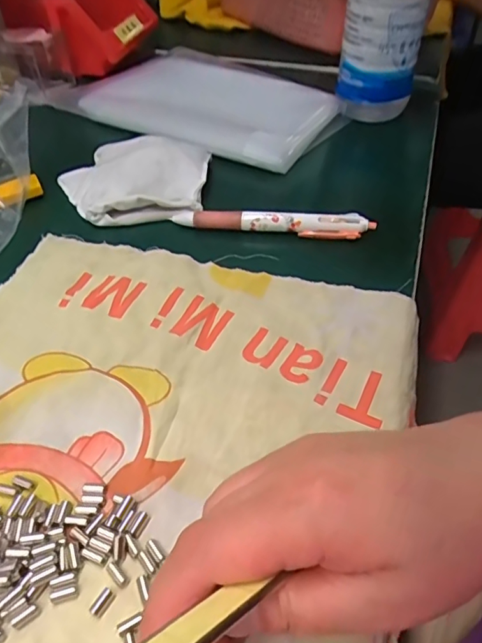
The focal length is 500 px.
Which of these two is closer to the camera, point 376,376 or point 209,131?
point 376,376

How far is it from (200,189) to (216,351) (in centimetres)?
15.5

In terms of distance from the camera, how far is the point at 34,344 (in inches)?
11.52

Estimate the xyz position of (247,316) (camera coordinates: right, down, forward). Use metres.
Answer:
(0.004, -0.003, 0.303)

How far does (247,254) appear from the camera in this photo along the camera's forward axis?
1.132 feet

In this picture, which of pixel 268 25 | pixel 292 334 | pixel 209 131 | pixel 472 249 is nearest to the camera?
pixel 292 334

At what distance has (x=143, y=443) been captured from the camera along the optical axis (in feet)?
0.81

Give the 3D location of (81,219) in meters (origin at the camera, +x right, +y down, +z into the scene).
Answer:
(-0.118, -0.076, 0.369)

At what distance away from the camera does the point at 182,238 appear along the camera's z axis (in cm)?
35.4

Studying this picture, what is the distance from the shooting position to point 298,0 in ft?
1.84

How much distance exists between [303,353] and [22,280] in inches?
7.50

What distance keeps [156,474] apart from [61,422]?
61 millimetres

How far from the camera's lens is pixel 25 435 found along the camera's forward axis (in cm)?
25.1

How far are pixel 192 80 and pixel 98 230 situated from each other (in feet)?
0.70

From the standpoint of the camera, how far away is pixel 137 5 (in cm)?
58.5

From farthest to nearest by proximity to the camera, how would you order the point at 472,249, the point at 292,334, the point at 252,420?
1. the point at 472,249
2. the point at 292,334
3. the point at 252,420

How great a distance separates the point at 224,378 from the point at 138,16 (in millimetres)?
514

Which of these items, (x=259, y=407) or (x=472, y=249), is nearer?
(x=259, y=407)

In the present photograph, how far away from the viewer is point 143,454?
0.793 feet

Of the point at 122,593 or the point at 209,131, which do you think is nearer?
the point at 122,593

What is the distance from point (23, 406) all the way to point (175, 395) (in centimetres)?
8.1

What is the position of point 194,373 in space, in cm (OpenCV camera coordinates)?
(-2.6, 2.9, 27.4)

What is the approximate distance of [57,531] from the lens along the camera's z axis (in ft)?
0.70
